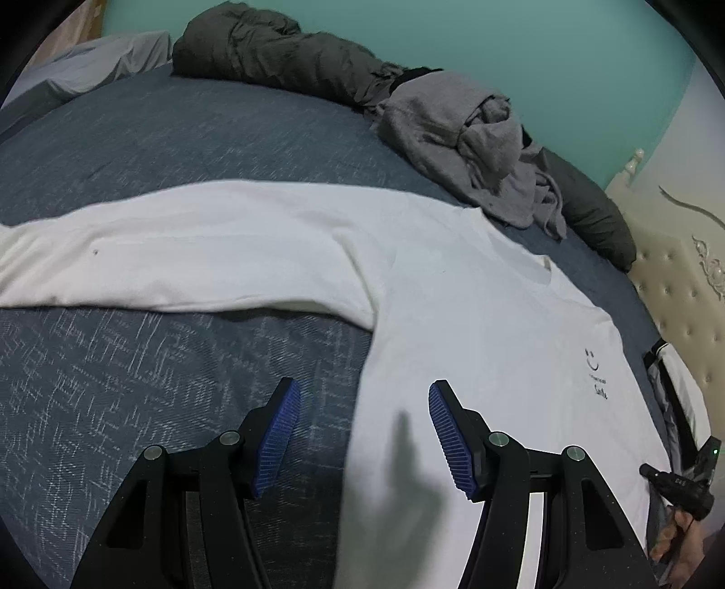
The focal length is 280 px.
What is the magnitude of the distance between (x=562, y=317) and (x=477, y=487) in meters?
0.374

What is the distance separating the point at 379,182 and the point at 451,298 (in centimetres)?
19.4

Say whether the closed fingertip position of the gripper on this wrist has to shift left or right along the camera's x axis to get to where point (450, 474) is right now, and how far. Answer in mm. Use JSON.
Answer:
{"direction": "right", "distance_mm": 54}

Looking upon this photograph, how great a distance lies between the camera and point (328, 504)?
4.55 inches

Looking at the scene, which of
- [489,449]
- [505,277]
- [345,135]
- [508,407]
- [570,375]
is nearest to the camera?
[489,449]

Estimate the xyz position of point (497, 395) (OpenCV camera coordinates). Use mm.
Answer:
(106, 70, 195)

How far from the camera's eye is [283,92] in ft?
1.641

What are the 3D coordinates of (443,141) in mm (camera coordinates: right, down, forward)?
(153, -317, 446)

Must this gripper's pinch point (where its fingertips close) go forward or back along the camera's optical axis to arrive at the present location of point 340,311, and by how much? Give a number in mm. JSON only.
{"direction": "forward", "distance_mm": 47}

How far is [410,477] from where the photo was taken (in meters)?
0.137

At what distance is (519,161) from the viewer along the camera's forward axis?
22.67 inches

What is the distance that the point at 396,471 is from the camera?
5.40 inches

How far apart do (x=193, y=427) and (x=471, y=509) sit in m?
0.169

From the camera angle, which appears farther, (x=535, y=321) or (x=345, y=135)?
(x=345, y=135)

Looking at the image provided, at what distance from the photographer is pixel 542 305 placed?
1.056 ft

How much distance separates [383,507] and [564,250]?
74.4 centimetres

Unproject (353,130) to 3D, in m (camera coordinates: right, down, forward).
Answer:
(-0.018, -0.337, 0.452)

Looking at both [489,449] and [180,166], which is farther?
[180,166]

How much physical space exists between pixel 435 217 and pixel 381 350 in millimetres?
212

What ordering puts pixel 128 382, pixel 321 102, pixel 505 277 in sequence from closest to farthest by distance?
pixel 128 382
pixel 505 277
pixel 321 102

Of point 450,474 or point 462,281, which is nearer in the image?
point 450,474

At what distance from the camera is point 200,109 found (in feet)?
1.060

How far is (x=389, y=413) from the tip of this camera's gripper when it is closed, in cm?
4.1

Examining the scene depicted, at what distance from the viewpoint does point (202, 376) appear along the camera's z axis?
126 mm

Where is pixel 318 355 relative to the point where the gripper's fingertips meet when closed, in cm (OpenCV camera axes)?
(-2.6, -0.6, 3.4)

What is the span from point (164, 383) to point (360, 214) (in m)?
0.213

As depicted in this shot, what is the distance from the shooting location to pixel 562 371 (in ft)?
0.832
